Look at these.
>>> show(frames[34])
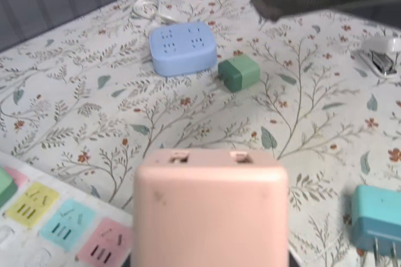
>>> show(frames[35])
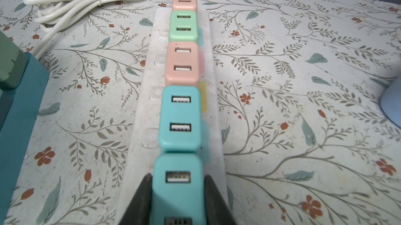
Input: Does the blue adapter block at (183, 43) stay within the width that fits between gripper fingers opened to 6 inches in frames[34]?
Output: yes
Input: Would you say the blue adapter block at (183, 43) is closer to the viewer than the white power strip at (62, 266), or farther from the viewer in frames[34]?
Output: farther
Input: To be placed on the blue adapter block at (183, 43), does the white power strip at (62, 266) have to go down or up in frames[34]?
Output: up
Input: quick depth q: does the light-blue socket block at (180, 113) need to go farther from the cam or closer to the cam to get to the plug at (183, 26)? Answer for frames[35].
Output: farther
